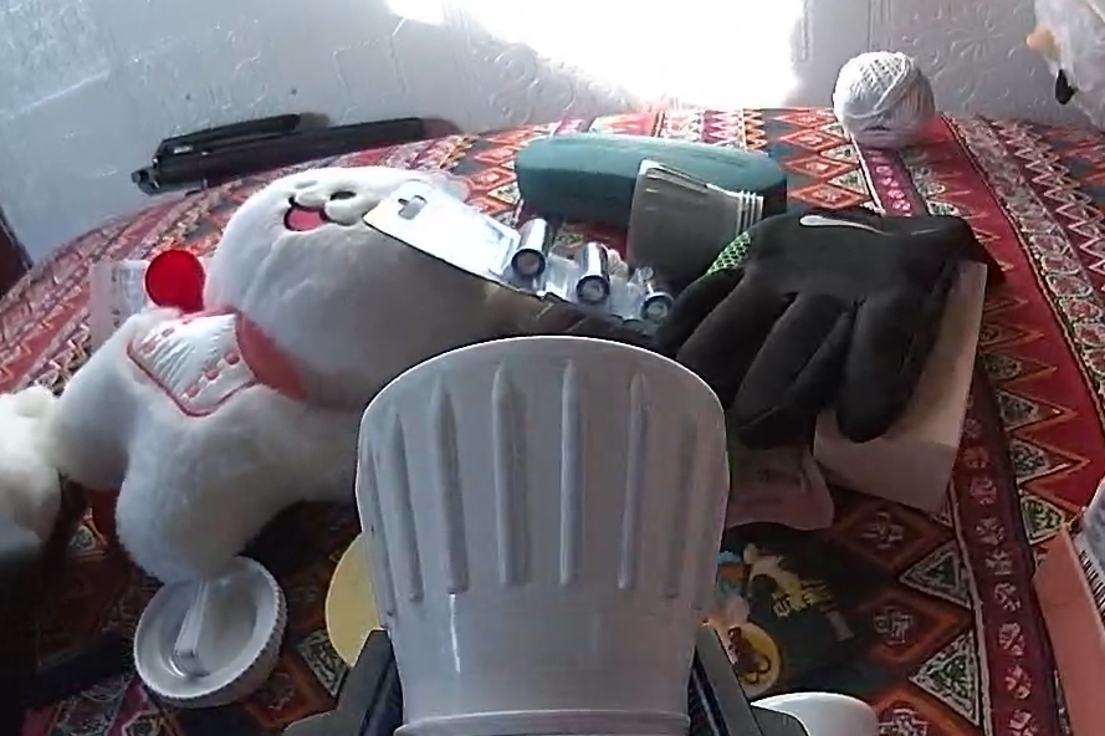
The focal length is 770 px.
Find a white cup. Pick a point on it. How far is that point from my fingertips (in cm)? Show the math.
Where the fingertips would meet: pixel (549, 672), depth ≈ 12.9 cm
White cup: pixel (542, 487), depth ≈ 9.9 cm
Ahead = object depth − fingertip depth = 9.9 − 12.9 = -3.0 cm
Right of the fingertips ≈ -0.1 cm
Down from the fingertips ≈ -3.3 cm
Distance = √(ahead² + right² + down²) = √((-3.0)² + (-0.1)² + (-3.3)²) = 4.5 cm
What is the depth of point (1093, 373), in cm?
29.0
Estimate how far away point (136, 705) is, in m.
0.268
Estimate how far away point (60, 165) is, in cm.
73.0
